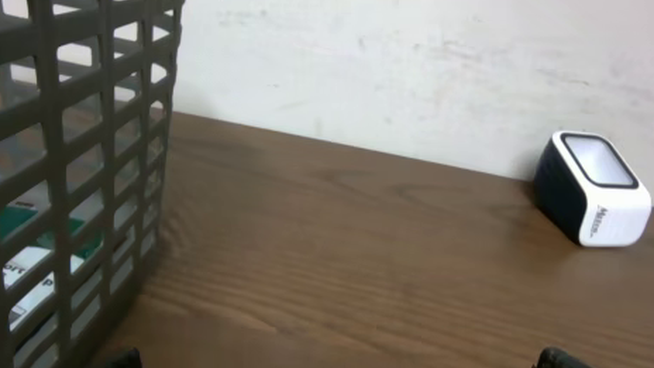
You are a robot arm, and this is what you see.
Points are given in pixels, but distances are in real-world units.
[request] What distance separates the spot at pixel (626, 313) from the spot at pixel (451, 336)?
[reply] approximately 18 cm
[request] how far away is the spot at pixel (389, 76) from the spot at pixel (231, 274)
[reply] approximately 32 cm
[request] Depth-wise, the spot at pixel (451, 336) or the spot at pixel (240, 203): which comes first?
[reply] the spot at pixel (451, 336)
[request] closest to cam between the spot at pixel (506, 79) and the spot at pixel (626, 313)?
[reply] the spot at pixel (626, 313)
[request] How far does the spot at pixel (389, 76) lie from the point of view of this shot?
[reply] approximately 56 cm
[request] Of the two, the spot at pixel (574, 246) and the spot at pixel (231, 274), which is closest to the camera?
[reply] the spot at pixel (231, 274)
